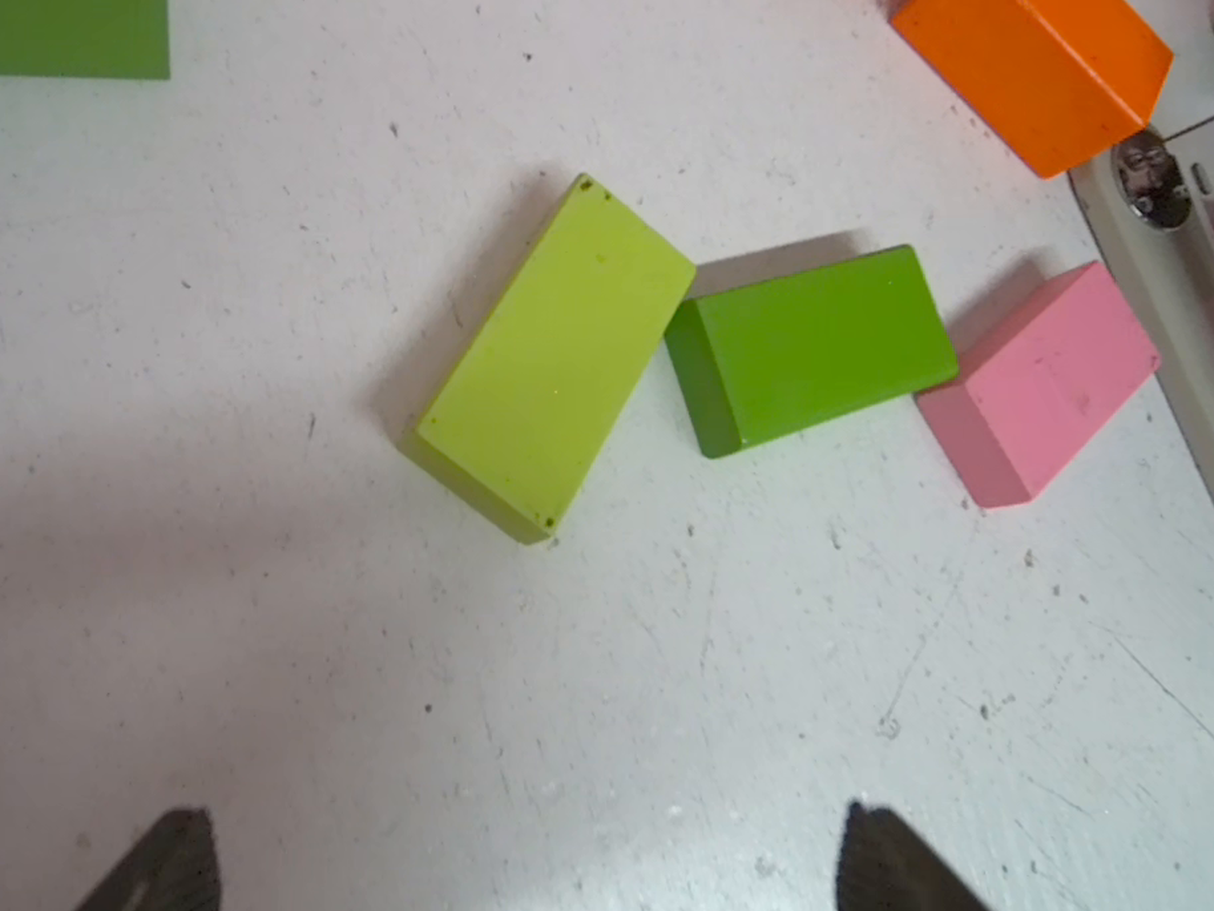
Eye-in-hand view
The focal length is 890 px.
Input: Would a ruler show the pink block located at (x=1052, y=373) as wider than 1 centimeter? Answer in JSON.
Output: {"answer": true}
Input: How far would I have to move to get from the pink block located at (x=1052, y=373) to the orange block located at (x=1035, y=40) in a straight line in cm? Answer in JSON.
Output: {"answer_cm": 7.6}
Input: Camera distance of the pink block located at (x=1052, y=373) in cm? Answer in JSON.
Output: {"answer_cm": 20.1}
